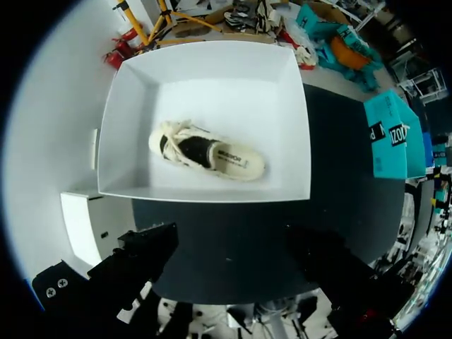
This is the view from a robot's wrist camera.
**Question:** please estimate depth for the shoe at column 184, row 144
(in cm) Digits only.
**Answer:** 27.5

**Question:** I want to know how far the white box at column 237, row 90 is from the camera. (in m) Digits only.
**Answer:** 0.340

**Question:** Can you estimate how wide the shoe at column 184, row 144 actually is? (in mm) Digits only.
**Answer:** 69

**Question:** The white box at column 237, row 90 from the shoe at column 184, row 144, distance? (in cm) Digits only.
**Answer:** 20.1

